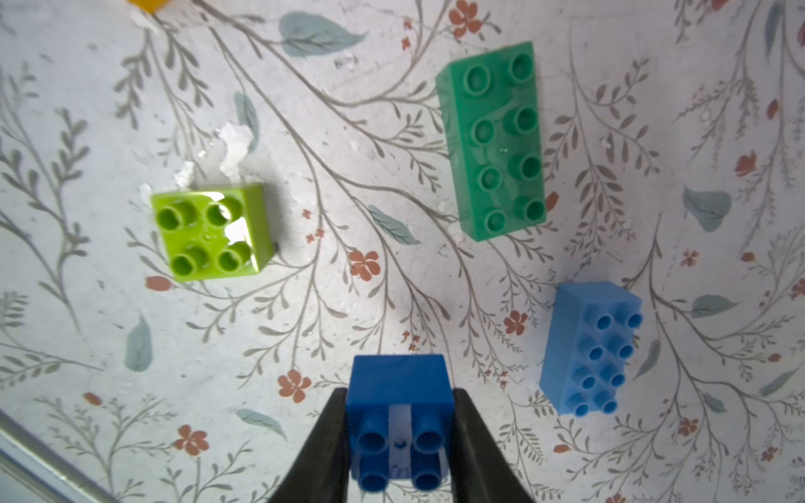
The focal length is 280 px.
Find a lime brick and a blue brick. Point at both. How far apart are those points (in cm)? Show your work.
Lime brick: at (214, 222), depth ≈ 10.0 cm
Blue brick: at (596, 320), depth ≈ 13.2 cm
Offset across the image ≈ 16.4 cm
Depth offset = 13.2 - 10.0 = 3.2 cm
Total distance = √(offset across the image² + depth offset²) = √(16.4² + 3.2²) = 16.7 cm
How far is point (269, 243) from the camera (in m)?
0.123
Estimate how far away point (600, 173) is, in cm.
13.7
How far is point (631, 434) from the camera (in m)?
0.193
